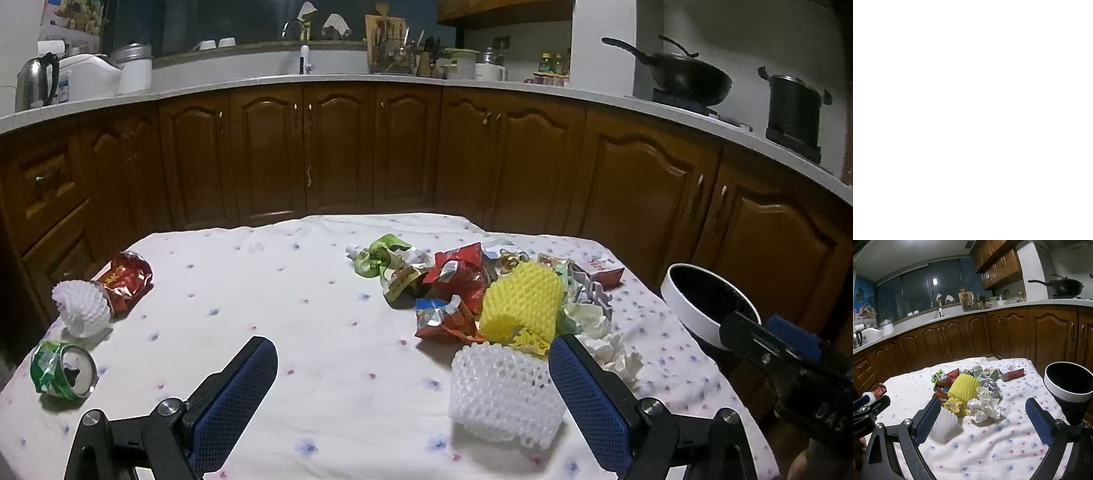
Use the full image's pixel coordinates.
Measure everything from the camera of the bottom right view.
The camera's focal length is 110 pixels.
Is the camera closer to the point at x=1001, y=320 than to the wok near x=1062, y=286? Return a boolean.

false

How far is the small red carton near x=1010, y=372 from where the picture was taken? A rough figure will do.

It's about 37 centimetres away.

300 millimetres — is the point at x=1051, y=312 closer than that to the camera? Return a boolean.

false

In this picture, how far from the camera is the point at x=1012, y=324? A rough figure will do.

The point at x=1012, y=324 sits about 109 centimetres away.

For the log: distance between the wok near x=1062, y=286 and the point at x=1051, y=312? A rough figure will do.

Approximately 30 centimetres.

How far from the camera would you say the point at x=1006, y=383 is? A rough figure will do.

That's 36 centimetres.

